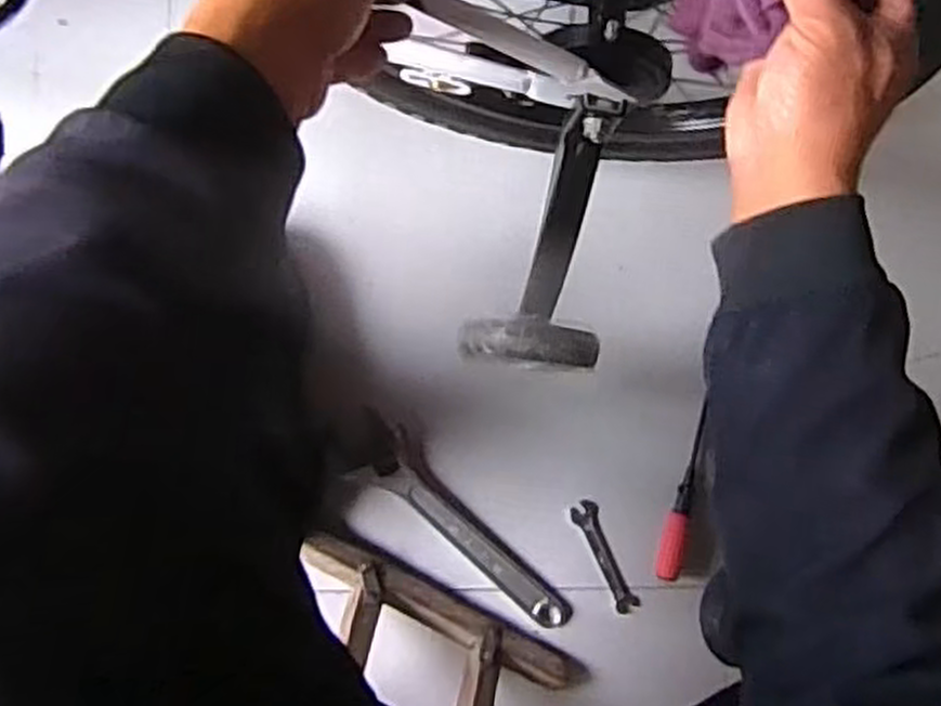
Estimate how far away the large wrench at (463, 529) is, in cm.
81.8
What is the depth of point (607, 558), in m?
0.84
